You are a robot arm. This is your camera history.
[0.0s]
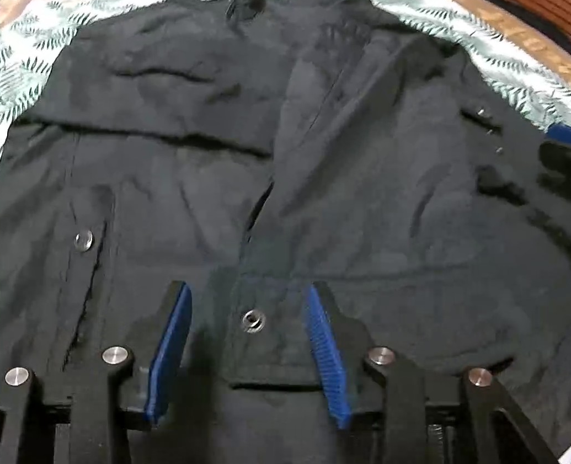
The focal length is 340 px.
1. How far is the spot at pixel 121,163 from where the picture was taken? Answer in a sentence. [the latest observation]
The distance between the lens and the spot at pixel 121,163 is 21.5 cm.
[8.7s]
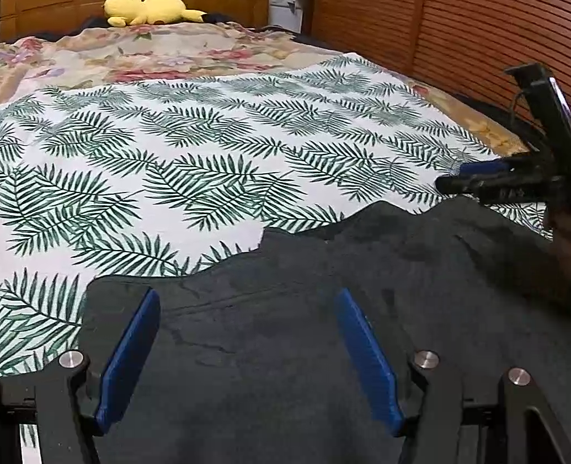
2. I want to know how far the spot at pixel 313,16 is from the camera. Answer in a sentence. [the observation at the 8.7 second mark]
Looking through the camera, the spot at pixel 313,16 is about 139.6 cm away.
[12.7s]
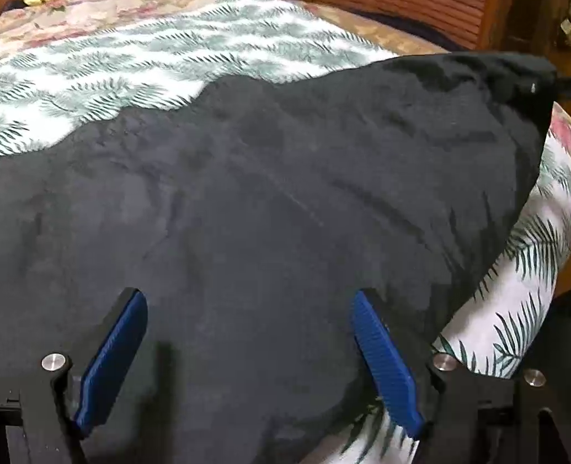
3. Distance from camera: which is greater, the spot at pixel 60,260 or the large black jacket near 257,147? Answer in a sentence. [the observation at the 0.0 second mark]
Depth comparison of the spot at pixel 60,260 and the large black jacket near 257,147: the farther is the large black jacket near 257,147.
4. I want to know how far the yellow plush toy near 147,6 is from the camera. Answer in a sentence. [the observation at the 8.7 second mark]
Along the camera's viewing axis, the yellow plush toy near 147,6 is 112.0 cm out.
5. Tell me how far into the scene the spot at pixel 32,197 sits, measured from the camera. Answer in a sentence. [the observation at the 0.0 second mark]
Looking through the camera, the spot at pixel 32,197 is about 18.8 cm away.
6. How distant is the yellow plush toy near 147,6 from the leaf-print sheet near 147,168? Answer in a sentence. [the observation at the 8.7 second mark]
In the real scene, the leaf-print sheet near 147,168 and the yellow plush toy near 147,6 are separated by 118.5 cm, point to point.
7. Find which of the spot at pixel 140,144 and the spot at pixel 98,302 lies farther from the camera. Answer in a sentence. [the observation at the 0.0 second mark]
Comparing how far the spot at pixel 140,144 and the spot at pixel 98,302 are from the camera, the farther is the spot at pixel 140,144.
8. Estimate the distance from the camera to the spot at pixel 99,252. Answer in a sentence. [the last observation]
Along the camera's viewing axis, the spot at pixel 99,252 is 17.4 cm out.
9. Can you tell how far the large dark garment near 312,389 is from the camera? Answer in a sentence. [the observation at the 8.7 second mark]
From where the picture was taken, the large dark garment near 312,389 is about 21.4 cm away.
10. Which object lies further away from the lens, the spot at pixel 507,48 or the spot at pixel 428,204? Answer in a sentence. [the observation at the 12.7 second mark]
Between the spot at pixel 507,48 and the spot at pixel 428,204, the greater distance from the camera belongs to the spot at pixel 507,48.
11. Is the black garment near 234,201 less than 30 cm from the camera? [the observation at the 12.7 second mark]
yes
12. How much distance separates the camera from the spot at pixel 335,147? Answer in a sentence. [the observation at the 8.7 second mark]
Looking through the camera, the spot at pixel 335,147 is about 52.5 cm away.
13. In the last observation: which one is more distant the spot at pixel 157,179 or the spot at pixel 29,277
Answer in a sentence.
Between the spot at pixel 157,179 and the spot at pixel 29,277, the greater distance from the camera belongs to the spot at pixel 157,179.
